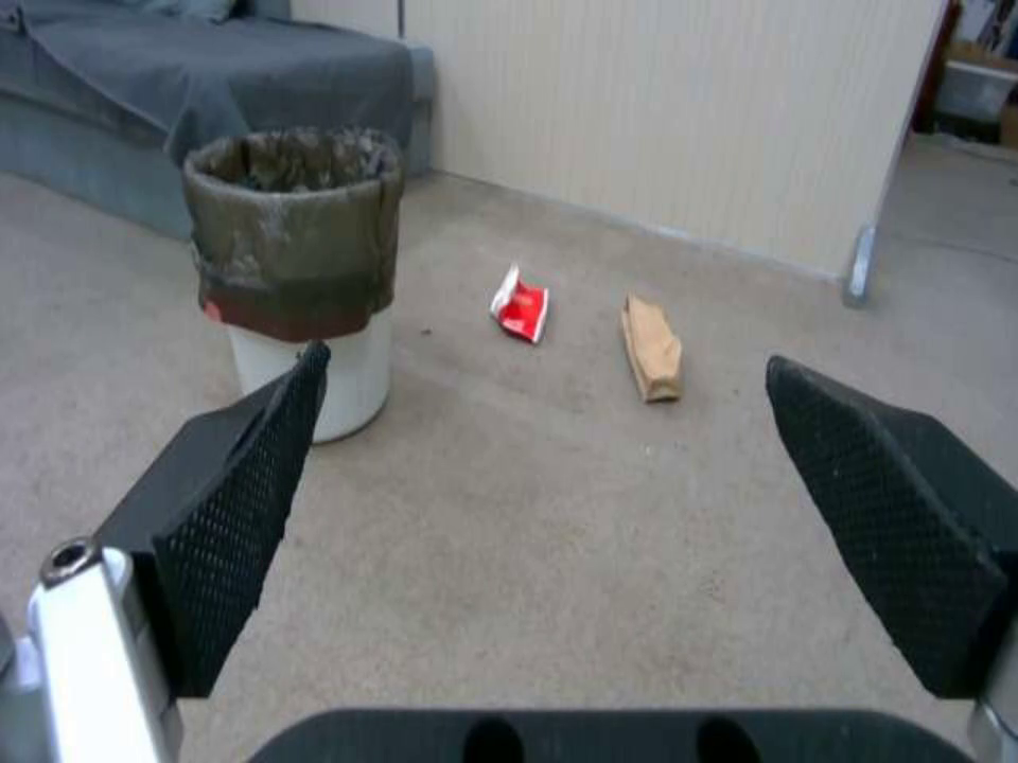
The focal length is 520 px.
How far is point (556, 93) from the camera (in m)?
1.47
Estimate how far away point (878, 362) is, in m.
1.01
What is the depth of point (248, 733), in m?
0.43
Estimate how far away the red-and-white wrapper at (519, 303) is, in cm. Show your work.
True size ≈ 10.1 cm
Opposite edges: (497, 290), (545, 318)
Size in pixels = sqrt((545 - 497)^2 + (318 - 290)^2) = 56 px
Depth = focal length * true size / size in pixels = 520 * 10.1 / 56 = 93.8 cm
